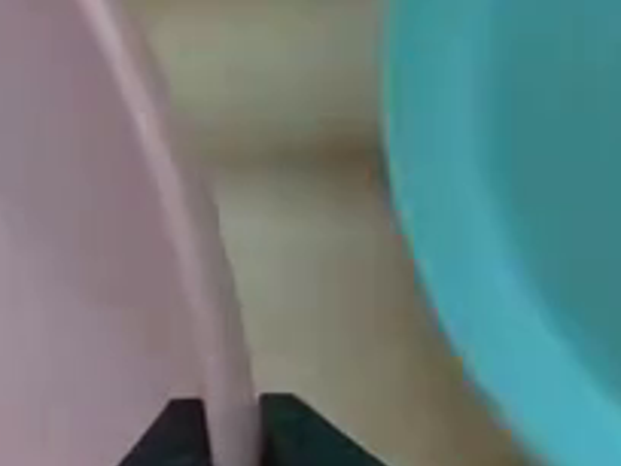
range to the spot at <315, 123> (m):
0.24
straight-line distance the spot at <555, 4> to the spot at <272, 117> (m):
0.07
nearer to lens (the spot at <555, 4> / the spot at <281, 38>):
spot at <555, 4>
